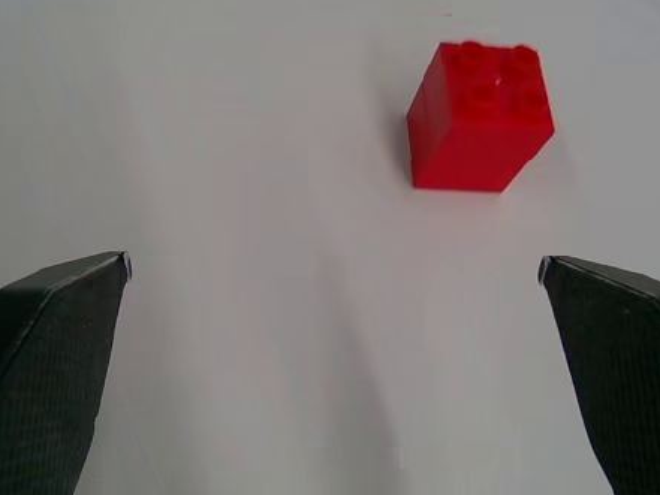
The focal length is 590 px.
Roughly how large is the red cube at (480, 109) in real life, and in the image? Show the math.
True size ≈ 4.6 cm
Endpoints: (480, 44), (480, 192)
Apparent size = 192 - 44 = 148 px
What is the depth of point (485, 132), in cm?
16.7
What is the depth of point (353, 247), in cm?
17.8
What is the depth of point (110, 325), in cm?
9.3
